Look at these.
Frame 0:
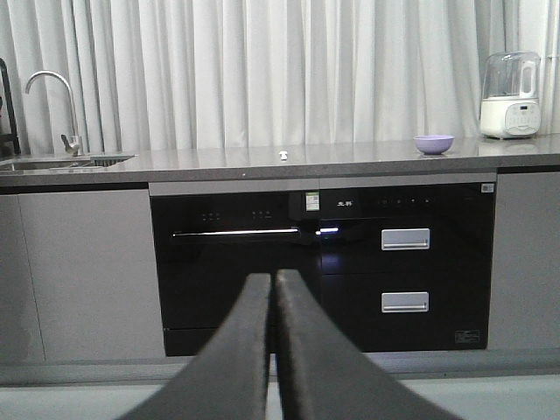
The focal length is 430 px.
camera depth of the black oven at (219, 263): 5.0 feet
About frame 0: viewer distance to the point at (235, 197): 4.9 feet
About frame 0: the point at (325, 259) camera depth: 5.0 feet
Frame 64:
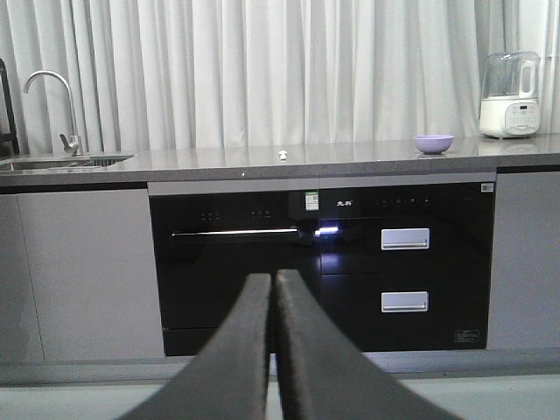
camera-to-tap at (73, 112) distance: 6.6 feet
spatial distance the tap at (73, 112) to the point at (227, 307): 3.9 feet
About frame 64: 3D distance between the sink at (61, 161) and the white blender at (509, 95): 6.2 feet
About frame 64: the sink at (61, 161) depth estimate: 5.9 feet
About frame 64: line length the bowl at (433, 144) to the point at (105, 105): 4.9 feet
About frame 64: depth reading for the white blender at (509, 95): 6.0 feet
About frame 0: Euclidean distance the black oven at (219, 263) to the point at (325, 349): 4.9 feet
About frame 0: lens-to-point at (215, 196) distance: 4.9 feet
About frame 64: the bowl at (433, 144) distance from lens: 4.9 feet
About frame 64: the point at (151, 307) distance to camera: 5.2 feet
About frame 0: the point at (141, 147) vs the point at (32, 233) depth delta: 2.0 feet
